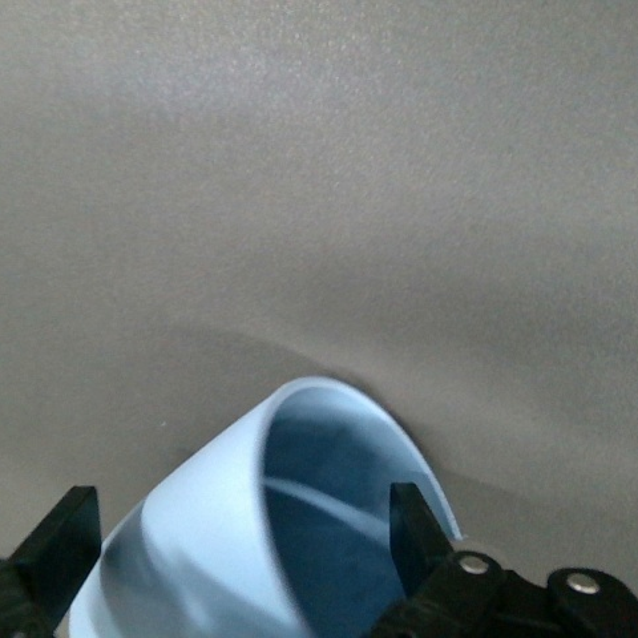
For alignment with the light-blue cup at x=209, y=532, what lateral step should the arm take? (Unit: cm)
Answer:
left: 0.6
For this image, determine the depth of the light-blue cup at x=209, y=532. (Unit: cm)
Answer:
11.7
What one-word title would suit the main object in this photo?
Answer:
Cup
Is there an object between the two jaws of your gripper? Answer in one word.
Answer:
Yes
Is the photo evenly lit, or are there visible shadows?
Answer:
There are visible shadows
